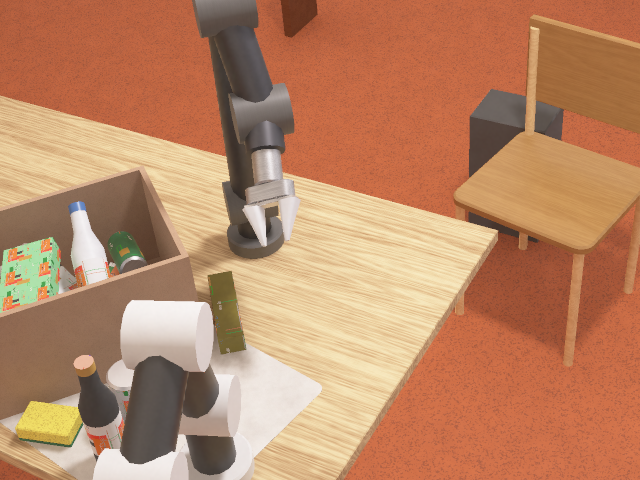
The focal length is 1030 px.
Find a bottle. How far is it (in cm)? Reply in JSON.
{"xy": [98, 408], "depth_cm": 158.5}
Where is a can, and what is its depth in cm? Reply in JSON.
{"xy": [125, 252], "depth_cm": 189.1}
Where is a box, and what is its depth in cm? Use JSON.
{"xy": [29, 273], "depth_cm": 179.6}
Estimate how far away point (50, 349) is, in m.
1.740
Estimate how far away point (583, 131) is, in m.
3.945
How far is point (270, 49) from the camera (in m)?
4.634
